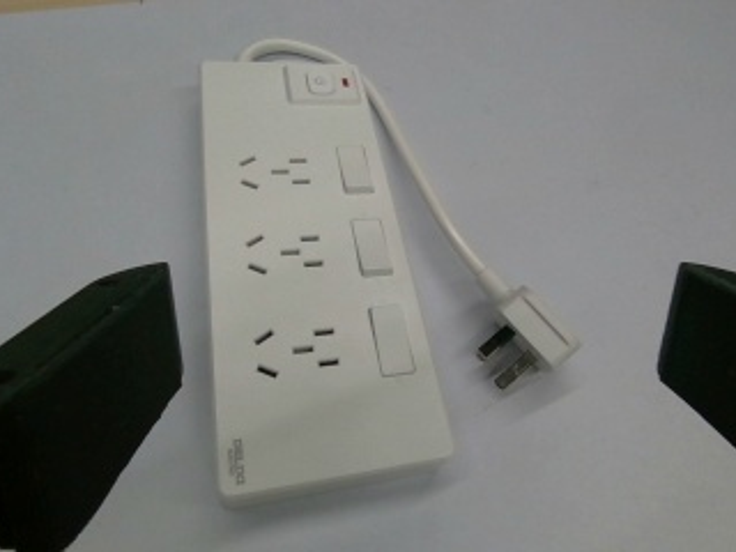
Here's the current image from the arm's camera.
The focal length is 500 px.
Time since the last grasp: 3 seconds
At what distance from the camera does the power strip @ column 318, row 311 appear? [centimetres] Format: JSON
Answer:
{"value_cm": 20.1}
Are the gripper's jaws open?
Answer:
Yes, the jaws are wide apart.
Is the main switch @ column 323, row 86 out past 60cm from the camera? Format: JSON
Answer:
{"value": false}
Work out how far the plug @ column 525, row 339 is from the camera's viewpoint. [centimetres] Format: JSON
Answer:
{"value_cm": 20.5}
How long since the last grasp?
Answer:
3 seconds
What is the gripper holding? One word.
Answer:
Nothing
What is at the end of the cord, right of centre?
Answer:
A white plug
